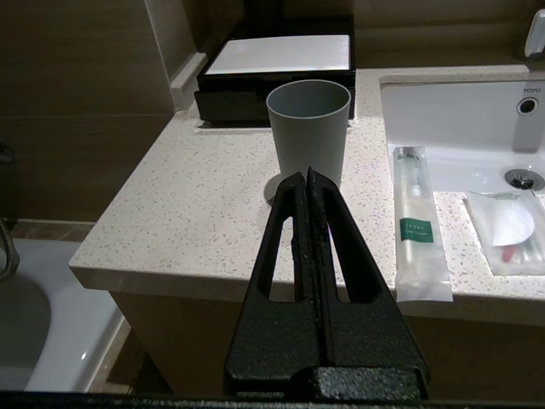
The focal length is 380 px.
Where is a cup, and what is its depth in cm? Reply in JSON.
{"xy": [309, 126], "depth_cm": 32.7}
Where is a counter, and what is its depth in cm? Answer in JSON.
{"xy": [205, 182], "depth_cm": 44.6}
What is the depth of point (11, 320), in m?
0.81
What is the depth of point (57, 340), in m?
0.56
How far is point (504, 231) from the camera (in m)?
0.34
